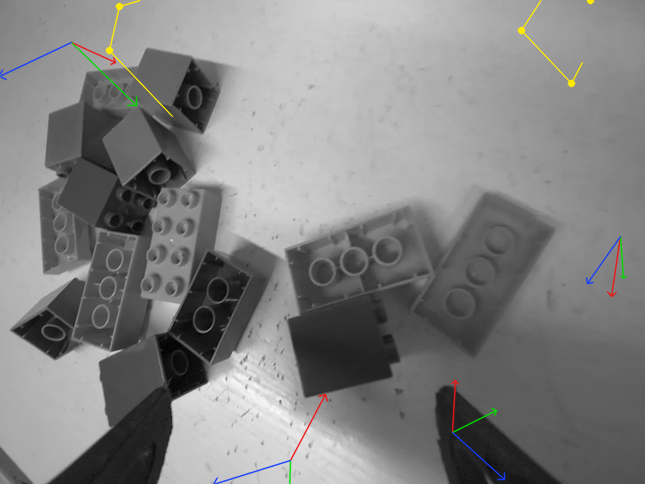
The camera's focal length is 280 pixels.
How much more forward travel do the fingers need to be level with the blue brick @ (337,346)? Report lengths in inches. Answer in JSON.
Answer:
{"estimate_in": 1.0}
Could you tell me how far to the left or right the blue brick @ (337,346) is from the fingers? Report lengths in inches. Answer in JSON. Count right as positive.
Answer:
{"right_in": 0.6}
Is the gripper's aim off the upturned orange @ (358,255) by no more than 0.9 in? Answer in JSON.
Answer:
{"estimate": false}
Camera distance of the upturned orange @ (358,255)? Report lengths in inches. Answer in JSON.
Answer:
{"estimate_in": 5.4}
